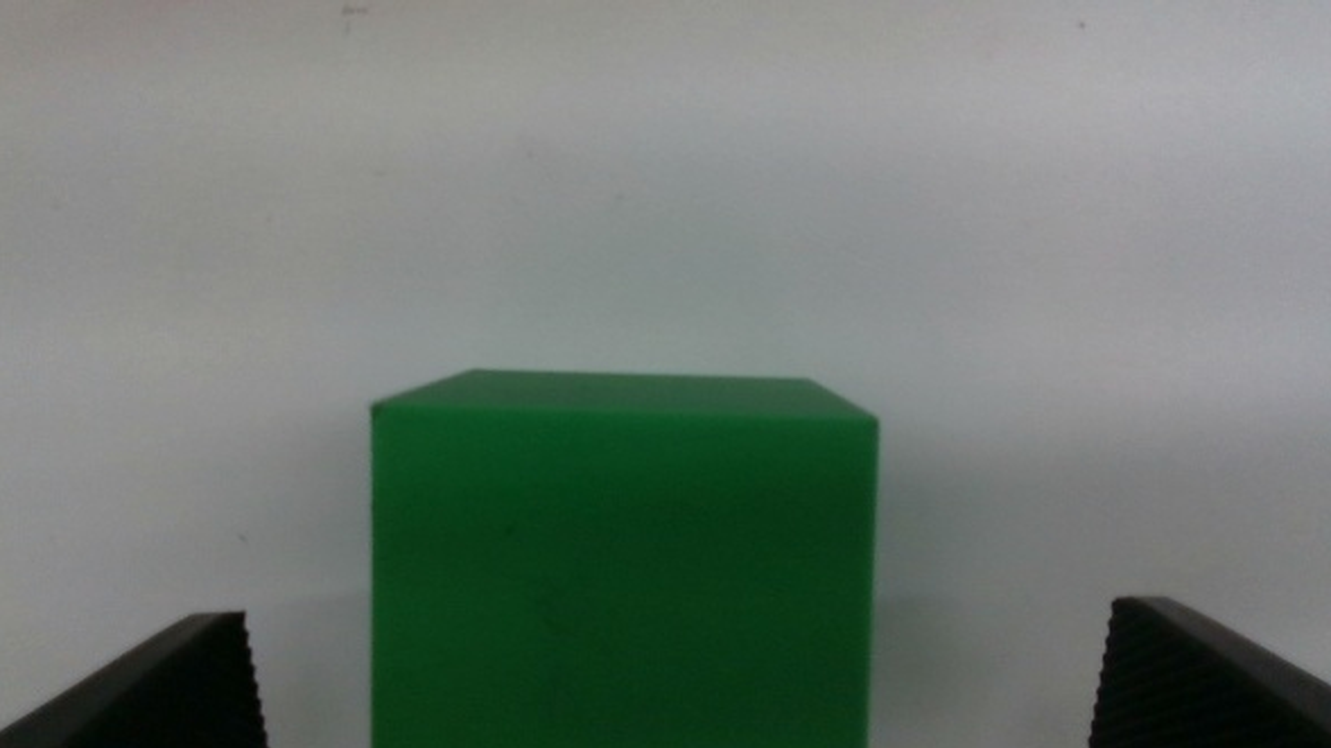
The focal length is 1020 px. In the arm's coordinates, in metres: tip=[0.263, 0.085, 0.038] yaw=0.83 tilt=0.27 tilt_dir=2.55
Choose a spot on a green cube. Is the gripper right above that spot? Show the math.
Green cube: pixel (622, 590)
Going straight down, the gripper lands at: (703, 677)
Gap right in the picture ≈ -0.009 m
Gap up in the picture ≈ 0.012 m
Picture right, in the arm's axes = (cos(yaw), sin(yaw)) = (cos(0.83), sin(0.83)) = (0.675, 0.738)
Picture up, in the arm's axes = (-sin(yaw), cos(yaw)) = (-0.738, 0.675)
Move = gap right · picture right + gap up · picture up = -0.009 · (0.675, 0.738) + 0.012 · (-0.738, 0.675) = (-0.015, 0.001) m
Target = tip + move = (0.263, 0.085) + (-0.015, 0.001) = (0.248, 0.086) m
Distance to move = √((-0.015)² + 0.001²) = 0.015 m
Lined up (within 0.02 m)? 0.015 < 0.02, so yes
